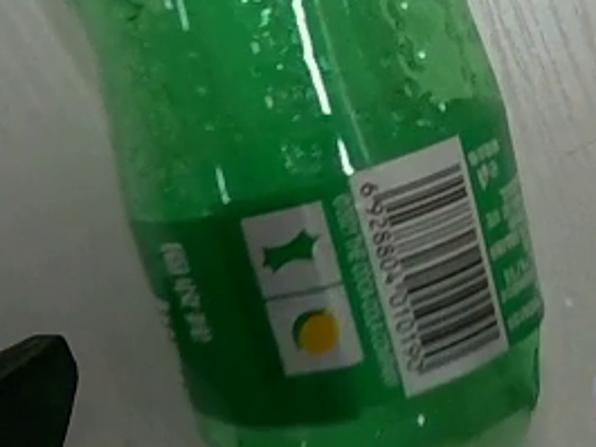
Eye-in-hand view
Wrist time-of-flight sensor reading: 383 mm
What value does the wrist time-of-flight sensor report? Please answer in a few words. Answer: 383 mm
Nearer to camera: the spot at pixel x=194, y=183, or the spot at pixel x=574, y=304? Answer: the spot at pixel x=194, y=183
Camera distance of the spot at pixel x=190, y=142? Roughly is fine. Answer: 0.12 metres
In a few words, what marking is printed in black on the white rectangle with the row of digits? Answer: A striped barcode
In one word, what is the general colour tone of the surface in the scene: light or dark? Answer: Light
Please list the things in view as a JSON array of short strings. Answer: ["bottle", "dark gripper finger", "pale surface"]
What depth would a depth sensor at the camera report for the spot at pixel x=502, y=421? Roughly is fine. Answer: 0.12 metres
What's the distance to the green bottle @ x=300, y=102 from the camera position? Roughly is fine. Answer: 0.11 metres
